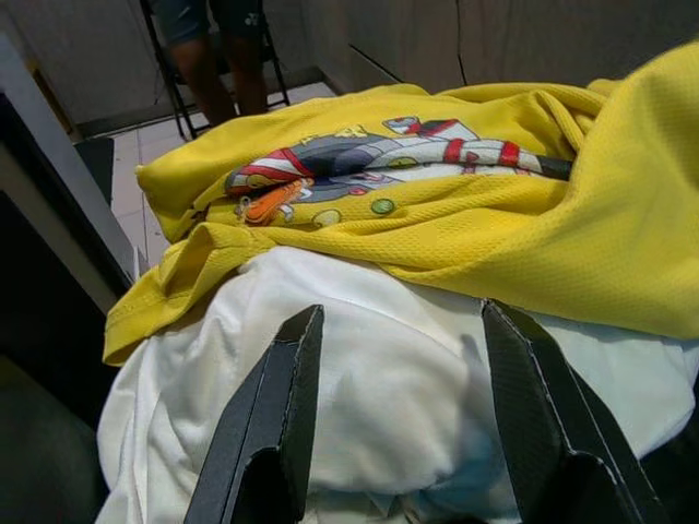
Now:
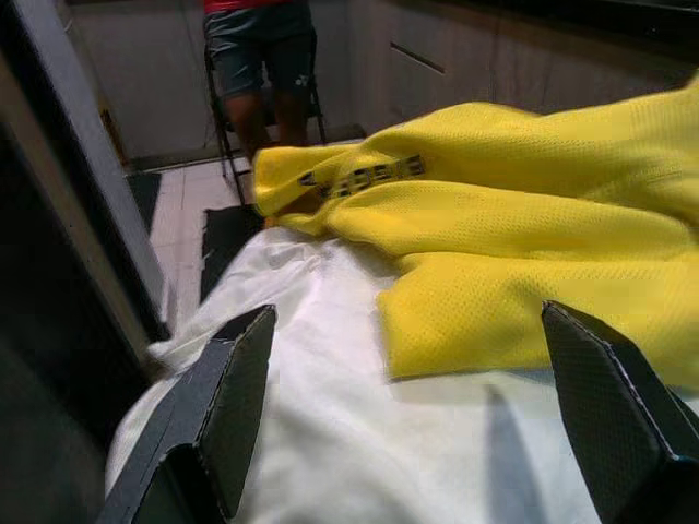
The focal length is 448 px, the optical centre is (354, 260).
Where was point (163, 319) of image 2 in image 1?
hidden
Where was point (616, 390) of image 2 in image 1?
on the gripper
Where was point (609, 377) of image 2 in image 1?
on the gripper
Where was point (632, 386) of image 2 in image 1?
on the gripper
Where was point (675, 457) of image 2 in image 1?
on the gripper
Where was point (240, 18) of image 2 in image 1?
out of view
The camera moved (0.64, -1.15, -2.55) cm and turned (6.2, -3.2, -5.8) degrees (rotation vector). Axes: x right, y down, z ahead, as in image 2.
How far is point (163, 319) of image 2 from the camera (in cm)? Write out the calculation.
Match in image 1: hidden, so can't triangulate
Estimated depth ≈ 108.5 cm
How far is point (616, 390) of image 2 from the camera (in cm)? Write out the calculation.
Match in image 1: it moves with the camera, so can't triangulate
Estimated depth ≈ 7.8 cm
